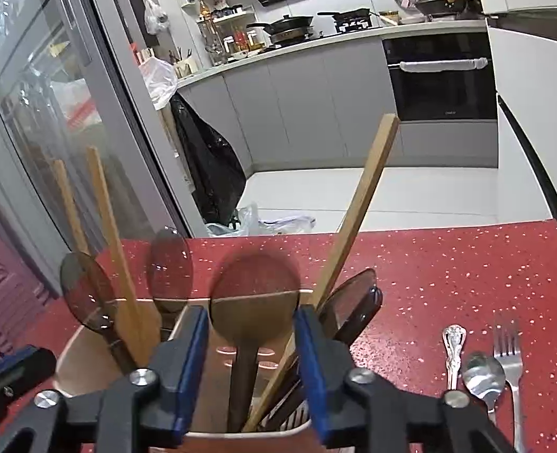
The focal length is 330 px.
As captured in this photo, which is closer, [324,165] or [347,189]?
[347,189]

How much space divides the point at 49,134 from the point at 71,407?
797 mm

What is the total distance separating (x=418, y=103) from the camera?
59.23 inches

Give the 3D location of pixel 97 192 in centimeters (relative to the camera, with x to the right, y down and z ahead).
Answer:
(-11.5, -2.2, 18.5)

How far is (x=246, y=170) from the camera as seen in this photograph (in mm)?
2258

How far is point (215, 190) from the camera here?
86.9 cm

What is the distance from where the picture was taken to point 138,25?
1914 millimetres

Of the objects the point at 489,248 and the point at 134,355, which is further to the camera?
the point at 489,248

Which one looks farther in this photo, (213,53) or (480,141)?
(213,53)

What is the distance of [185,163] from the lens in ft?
2.806

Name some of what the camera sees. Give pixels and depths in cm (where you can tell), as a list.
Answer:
- steel fork [508,352]: 20.3 cm
- ornate handle [454,349]: 22.8 cm
- steel spoon [483,376]: 19.3 cm
- translucent spoon [253,296]

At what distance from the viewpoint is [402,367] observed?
237mm

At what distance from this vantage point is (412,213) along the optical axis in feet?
4.551

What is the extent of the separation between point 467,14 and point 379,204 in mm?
1164

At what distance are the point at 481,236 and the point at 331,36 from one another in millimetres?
1544

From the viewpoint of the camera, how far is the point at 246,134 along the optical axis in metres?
2.143

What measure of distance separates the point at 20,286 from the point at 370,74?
1.992 meters

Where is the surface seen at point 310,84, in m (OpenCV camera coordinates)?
(0.192, -0.807, 1.729)
